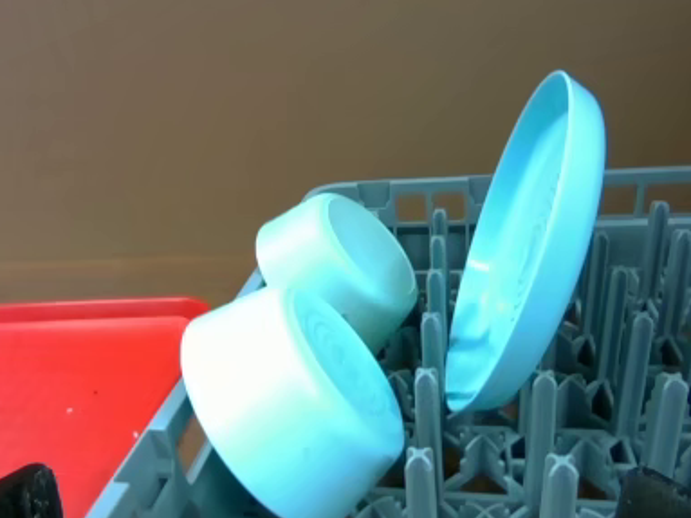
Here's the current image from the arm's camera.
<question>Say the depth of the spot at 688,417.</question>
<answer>Approximately 33.5 cm.</answer>
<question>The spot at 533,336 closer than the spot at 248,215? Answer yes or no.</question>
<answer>Yes.</answer>
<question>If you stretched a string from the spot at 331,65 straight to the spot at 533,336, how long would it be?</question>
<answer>Approximately 39.8 cm.</answer>
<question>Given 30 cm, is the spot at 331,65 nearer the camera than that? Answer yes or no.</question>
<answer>No.</answer>
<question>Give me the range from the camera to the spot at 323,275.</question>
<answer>Approximately 34.9 cm.</answer>
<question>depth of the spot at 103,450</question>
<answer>Approximately 37.6 cm.</answer>
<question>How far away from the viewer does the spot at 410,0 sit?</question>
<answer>Approximately 53.0 cm.</answer>
